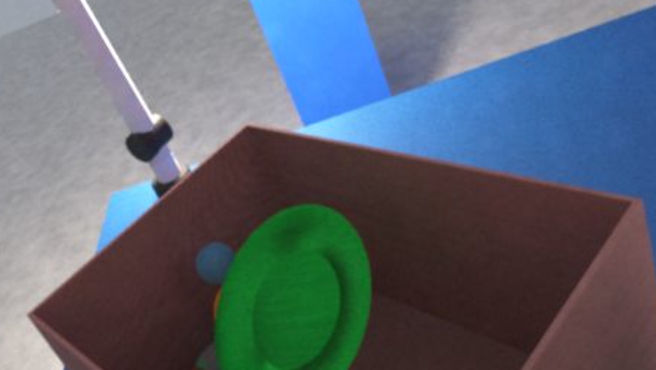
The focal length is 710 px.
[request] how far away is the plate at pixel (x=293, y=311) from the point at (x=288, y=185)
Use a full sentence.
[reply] Going straight from the point at (x=288, y=185) to the plate at pixel (x=293, y=311) covers 8.2 in.
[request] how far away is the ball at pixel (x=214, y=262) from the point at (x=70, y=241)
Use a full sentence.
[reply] Going straight from the point at (x=70, y=241) to the ball at pixel (x=214, y=262) covers 72.9 in.
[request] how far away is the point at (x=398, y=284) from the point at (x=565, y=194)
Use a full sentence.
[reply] Going straight from the point at (x=565, y=194) to the point at (x=398, y=284) covers 10.8 in.
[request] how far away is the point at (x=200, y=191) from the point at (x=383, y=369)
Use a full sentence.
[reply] Going straight from the point at (x=383, y=369) to the point at (x=200, y=191) covers 10.0 in.
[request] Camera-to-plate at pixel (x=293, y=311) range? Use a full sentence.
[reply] Looking through the camera, the plate at pixel (x=293, y=311) is about 24.1 in away.
